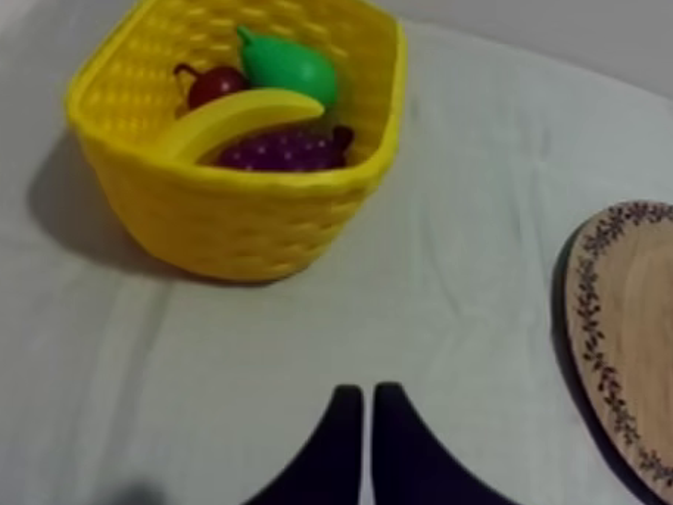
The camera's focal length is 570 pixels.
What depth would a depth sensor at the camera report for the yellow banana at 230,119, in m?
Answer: About 0.382 m.
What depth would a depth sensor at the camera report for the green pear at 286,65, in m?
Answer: About 0.407 m.
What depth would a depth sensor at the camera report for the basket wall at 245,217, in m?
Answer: About 0.303 m.
